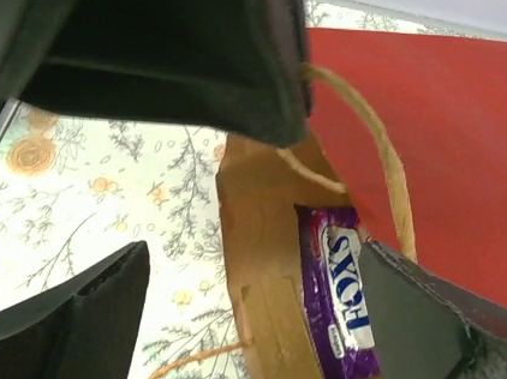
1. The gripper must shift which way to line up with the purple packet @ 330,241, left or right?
Right.
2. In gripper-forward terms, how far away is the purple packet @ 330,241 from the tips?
128 mm.
